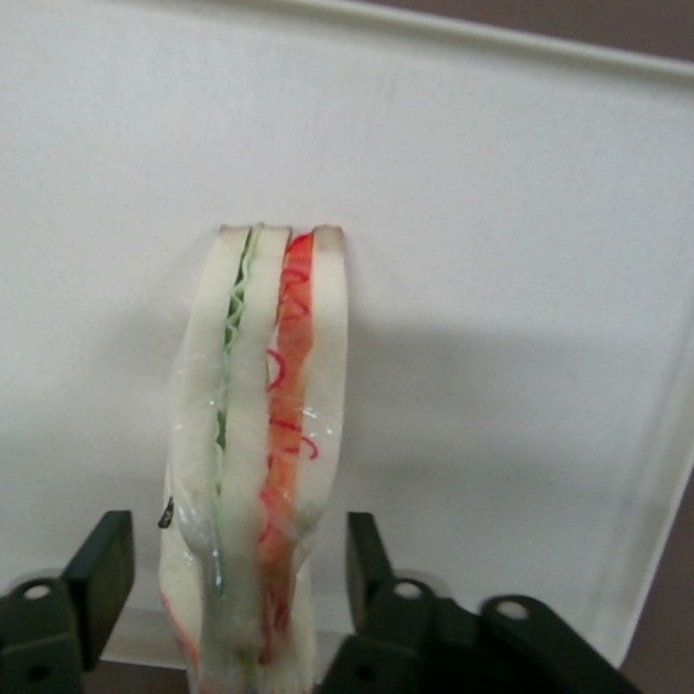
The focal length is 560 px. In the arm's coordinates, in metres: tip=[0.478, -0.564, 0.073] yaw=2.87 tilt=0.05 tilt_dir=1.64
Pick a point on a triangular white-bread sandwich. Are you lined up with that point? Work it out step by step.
Triangular white-bread sandwich: pixel (259, 372)
Going straight down, the gripper lands at: (242, 534)
Error right in the image ≈ 0.006 m
Error up in the image ≈ 0.046 m
Image right, in the arm's axes = (cos(yaw), sin(yaw)) = (cos(2.87), sin(2.87)) = (-0.963, 0.268)
Image up, in the arm's axes = (-sin(yaw), cos(yaw)) = (-0.268, -0.963)
Move = error right · image right + error up · image up = 0.006 · (-0.963, 0.268) + 0.046 · (-0.268, -0.963) = (-0.018, -0.043) m
New position = tip + move = (0.478, -0.564) + (-0.018, -0.043) = (0.460, -0.607) m
Distance to move = √((-0.018)² + (-0.043)²) = 0.047 m
Lined up (within 0.02 m)? 0.047 ≥ 0.02, so no
